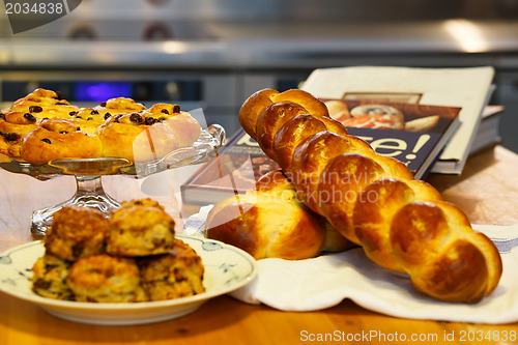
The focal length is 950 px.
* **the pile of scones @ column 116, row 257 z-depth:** 32.2 inches
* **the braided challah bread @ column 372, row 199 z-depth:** 34.7 inches
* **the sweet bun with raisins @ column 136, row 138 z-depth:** 41.9 inches
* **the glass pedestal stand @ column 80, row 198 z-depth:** 45.6 inches
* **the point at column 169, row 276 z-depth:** 32.5 inches
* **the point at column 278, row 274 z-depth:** 36.3 inches
